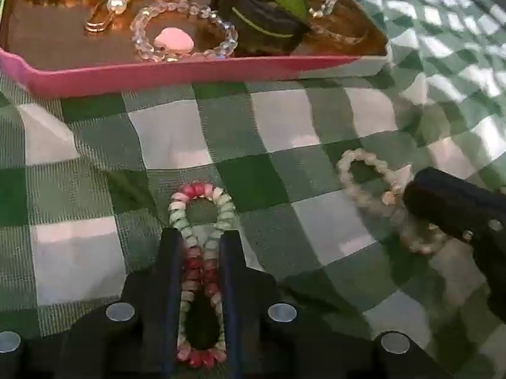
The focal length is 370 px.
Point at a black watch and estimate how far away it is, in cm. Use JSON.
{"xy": [257, 5], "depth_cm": 19.8}
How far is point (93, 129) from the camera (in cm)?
15.2
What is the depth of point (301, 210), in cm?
15.1
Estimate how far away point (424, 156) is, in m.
0.193
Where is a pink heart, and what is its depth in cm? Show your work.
Position in the image: (176, 38)
Opposite edges: (157, 35), (193, 46)
Apparent size = √((193 − 157)² + (46 − 35)²) = 38 px
Real size ≈ 2.0 cm
Depth = focal length × real size ÷ apparent size = 370 × 2.0 ÷ 38 = 19.5 cm
